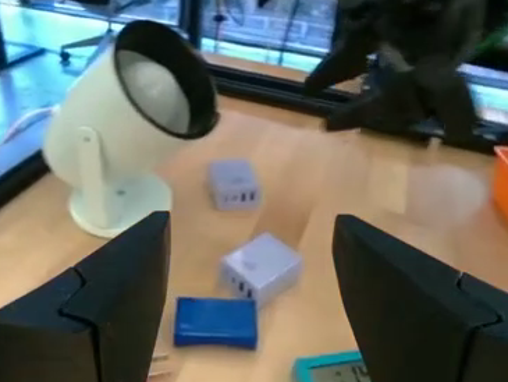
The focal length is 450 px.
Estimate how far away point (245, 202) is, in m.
0.476
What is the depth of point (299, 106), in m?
0.685
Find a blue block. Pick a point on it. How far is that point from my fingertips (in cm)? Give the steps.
Where the fingertips would meet: at (250, 232), depth ~ 11.0 cm
Blue block: at (215, 321), depth ~ 33.5 cm
Ahead = object depth - fingertip depth = 33.5 - 11.0 = 22.5 cm
Right of the fingertips ~ -0.5 cm
Down from the fingertips ~ 10.6 cm
Straight-line distance = sqrt(ahead**2 + right**2 + down**2) = sqrt(22.5**2 + (-0.5)**2 + 10.6**2) = 24.9 cm
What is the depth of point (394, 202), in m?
0.500
